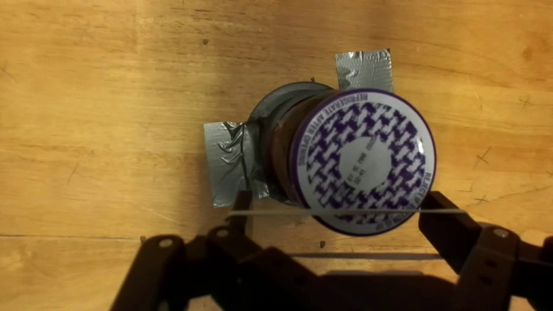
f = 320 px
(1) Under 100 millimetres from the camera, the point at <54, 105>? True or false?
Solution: False
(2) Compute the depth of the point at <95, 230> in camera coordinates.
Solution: 259 millimetres
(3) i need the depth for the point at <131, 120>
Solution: 254 millimetres
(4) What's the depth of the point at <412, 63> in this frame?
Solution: 276 millimetres
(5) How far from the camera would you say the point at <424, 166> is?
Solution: 143 millimetres
